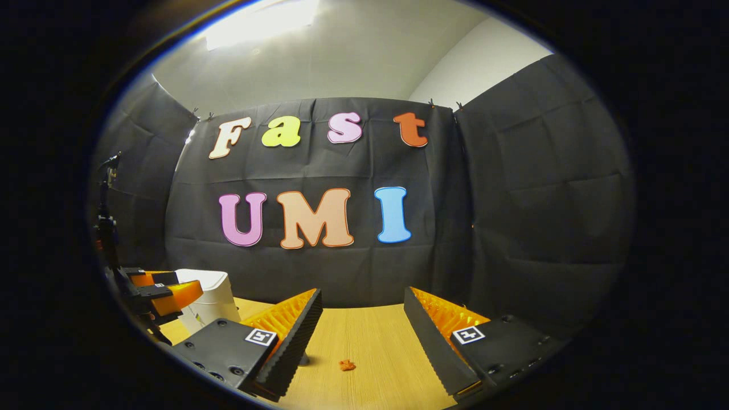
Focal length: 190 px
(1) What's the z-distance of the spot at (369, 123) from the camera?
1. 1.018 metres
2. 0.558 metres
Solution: 1
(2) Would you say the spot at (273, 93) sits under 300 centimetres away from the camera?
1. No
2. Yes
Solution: 2
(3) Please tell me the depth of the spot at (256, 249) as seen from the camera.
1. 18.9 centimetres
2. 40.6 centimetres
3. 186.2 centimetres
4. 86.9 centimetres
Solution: 4
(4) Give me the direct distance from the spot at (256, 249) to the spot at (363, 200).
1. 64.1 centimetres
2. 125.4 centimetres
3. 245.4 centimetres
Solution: 1
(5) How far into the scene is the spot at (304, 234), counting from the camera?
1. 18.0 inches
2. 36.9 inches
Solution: 2
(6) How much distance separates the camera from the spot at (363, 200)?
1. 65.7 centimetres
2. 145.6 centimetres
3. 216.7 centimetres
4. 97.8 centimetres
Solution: 4
